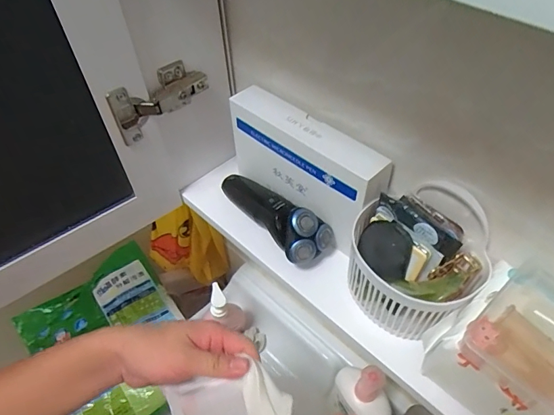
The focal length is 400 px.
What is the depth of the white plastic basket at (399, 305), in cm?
36.9
